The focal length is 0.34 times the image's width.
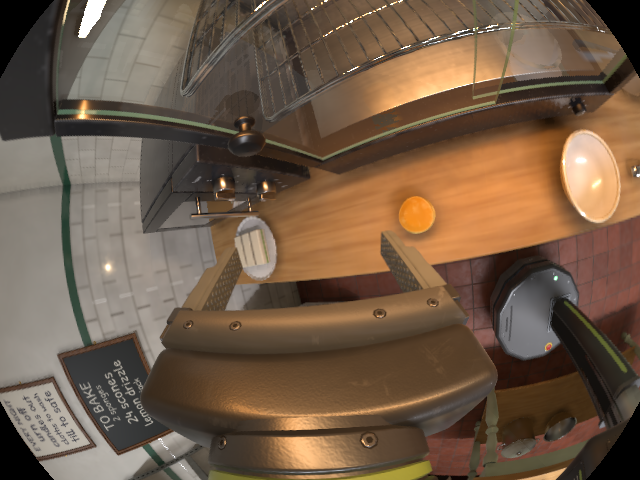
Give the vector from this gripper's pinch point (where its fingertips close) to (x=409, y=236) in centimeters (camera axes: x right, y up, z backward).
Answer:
(16.6, 1.4, -19.6)

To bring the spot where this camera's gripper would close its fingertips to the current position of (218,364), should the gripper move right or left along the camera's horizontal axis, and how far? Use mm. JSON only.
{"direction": "left", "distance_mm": 22}

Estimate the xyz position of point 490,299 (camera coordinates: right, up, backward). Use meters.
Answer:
(0.952, -0.332, -0.910)

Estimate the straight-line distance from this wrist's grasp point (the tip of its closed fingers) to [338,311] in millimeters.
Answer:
94

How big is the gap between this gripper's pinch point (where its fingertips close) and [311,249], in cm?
31.9

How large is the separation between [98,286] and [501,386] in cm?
242.2

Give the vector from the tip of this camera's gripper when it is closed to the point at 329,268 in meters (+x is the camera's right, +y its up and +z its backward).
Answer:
(0.028, -0.053, -0.298)

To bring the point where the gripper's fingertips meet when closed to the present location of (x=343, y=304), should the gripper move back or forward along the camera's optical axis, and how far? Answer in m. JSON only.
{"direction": "back", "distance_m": 0.089}

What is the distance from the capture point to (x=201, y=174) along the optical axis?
0.898 ft

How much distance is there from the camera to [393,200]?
368mm

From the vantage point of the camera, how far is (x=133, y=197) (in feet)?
2.661

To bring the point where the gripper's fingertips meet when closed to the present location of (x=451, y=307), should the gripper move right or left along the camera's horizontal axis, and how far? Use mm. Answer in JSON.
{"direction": "right", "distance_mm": 55}

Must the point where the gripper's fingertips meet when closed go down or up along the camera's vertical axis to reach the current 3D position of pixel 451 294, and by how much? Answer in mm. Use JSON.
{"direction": "down", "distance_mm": 17}

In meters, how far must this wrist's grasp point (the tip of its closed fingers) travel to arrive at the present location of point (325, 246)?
0.298

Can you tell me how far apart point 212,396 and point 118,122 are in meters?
0.186

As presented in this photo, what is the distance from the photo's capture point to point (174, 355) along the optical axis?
0.053 metres

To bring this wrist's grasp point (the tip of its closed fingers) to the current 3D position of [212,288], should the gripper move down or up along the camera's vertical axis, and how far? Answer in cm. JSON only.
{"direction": "down", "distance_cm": 2.0}

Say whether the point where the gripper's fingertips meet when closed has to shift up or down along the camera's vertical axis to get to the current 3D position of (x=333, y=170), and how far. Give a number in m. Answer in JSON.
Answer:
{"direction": "up", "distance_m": 0.132}

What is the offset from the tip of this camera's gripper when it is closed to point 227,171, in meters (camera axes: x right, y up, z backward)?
(-0.131, 0.111, -0.131)

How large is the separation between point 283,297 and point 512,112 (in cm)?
163.5
